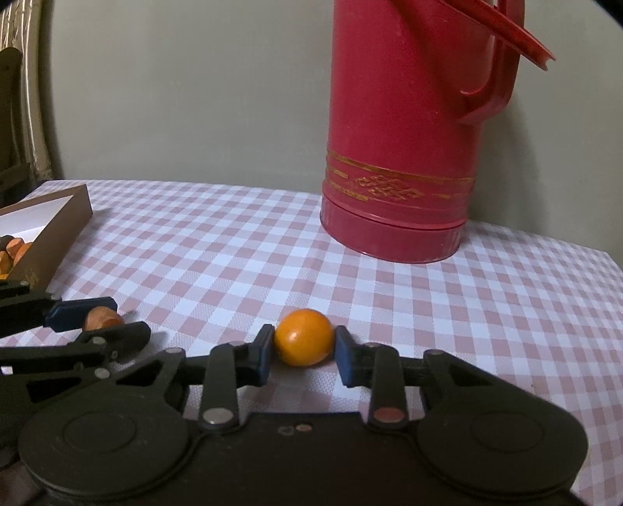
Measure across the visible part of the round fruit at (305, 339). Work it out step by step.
Actual size ≈ 2.9 cm
Edge pixels: (305, 308), (305, 367)
Apparent size = 367 − 308 = 59 px
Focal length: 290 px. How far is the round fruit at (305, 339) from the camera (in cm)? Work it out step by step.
Distance from the camera = focal length × actual size ÷ apparent size = 290 × 2.9 ÷ 59 = 14.3 cm
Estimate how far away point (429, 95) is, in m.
0.165
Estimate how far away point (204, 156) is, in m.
0.408
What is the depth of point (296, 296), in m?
0.205
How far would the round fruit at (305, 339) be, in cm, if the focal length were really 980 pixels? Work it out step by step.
Distance from the camera = focal length × actual size ÷ apparent size = 980 × 2.9 ÷ 59 = 48.2 cm
